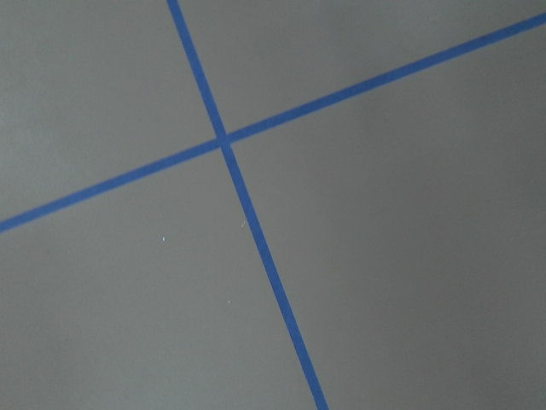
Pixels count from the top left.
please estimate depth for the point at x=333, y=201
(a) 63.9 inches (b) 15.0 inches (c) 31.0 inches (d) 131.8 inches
b

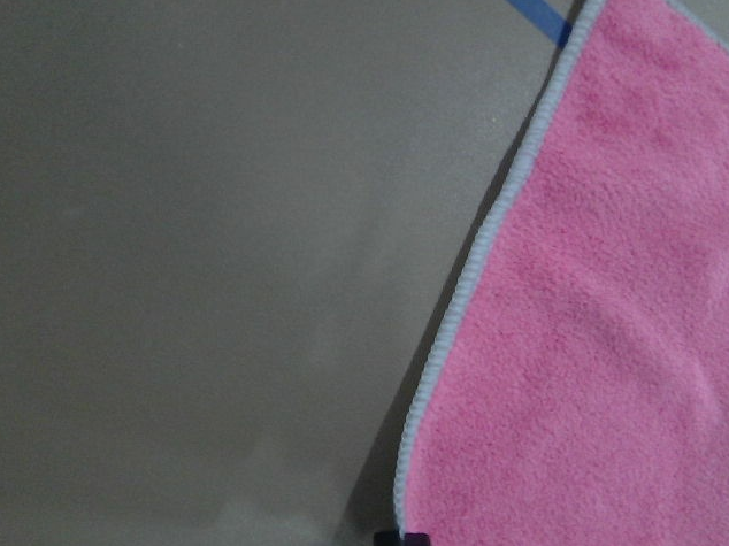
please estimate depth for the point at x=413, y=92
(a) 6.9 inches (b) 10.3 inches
a

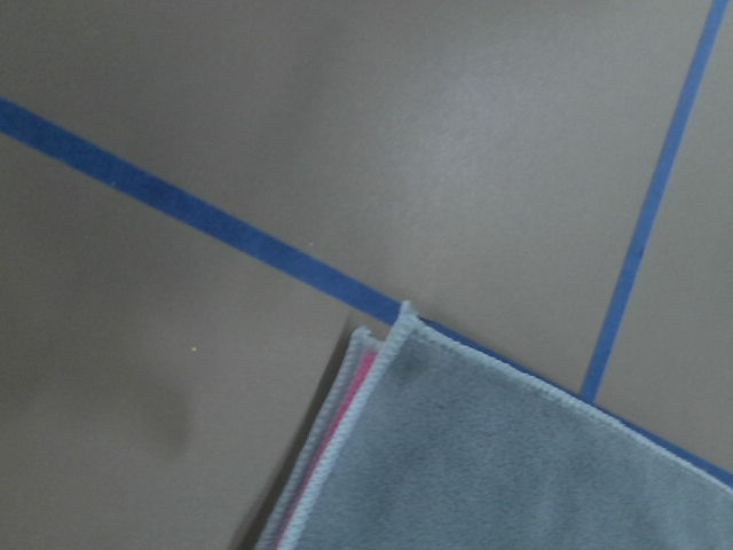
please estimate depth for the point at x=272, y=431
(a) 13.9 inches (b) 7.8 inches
b

